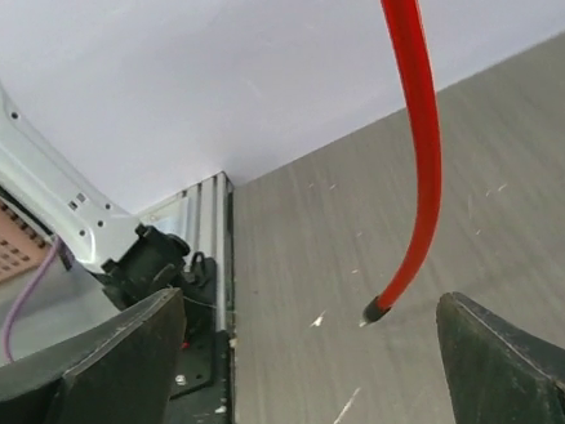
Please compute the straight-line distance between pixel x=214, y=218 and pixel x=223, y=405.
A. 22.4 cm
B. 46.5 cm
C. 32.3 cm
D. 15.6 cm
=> C.
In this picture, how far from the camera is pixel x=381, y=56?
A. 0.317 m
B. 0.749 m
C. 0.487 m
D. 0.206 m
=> B.
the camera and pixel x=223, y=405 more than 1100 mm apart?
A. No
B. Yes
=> A.
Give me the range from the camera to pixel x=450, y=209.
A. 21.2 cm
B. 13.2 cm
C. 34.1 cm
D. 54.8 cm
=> D.
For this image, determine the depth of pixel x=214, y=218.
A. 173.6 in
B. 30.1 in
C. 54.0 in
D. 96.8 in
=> B.
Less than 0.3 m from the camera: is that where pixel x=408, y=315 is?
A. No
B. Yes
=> A.
